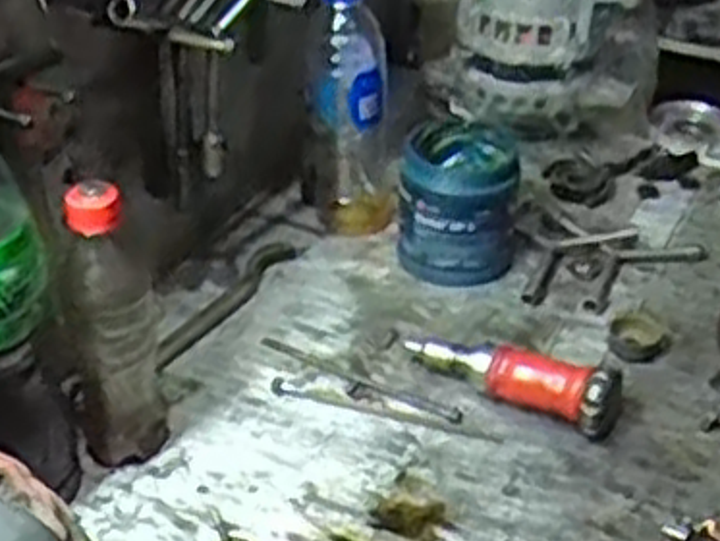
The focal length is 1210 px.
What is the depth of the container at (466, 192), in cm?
96.2
